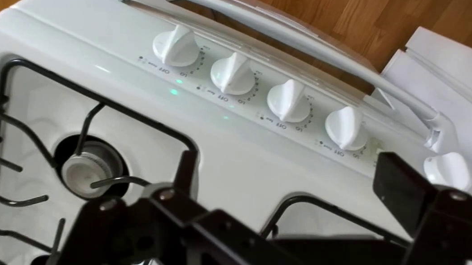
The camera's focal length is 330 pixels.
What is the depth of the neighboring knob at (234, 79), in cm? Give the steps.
True span ≈ 4.5 cm
Opposite edges: (224, 58), (241, 94)
Span in pixels = sqrt((241 - 224)^2 + (94 - 58)^2) = 40 px
Distance = focal length * true span / span in pixels = 330 * 4.5 / 40 = 37.1 cm
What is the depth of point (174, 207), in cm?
10.8
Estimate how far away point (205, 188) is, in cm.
36.4
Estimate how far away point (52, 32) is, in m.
0.343
